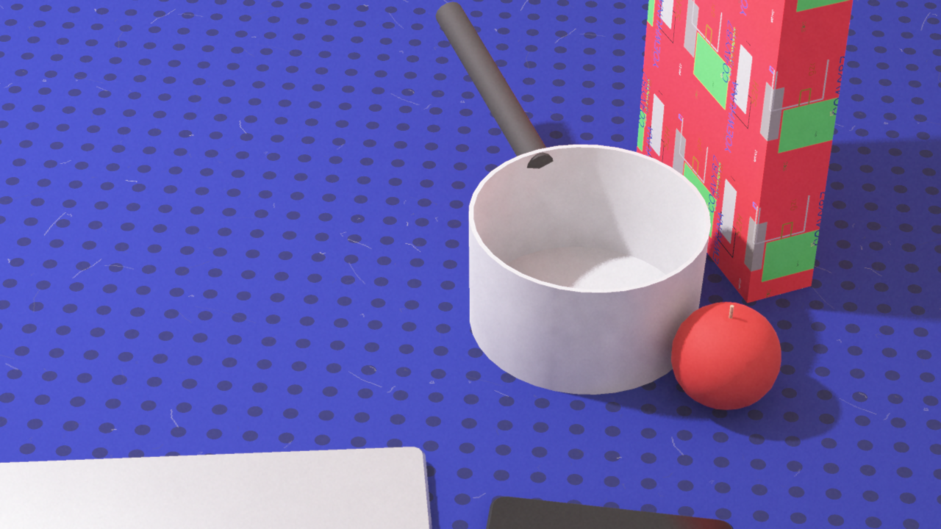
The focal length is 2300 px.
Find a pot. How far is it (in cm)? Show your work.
Pixel: (578, 245)
Edges: (470, 204), (687, 179)
Apparent size = √((687 - 470)² + (204 - 179)²) = 218 px
Real size ≈ 15.9 cm
Depth = focal length × real size / apparent size = 2300 × 15.9 / 218 = 167.8 cm
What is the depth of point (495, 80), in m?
1.723
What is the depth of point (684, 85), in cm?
170.9
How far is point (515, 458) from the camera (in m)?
1.563
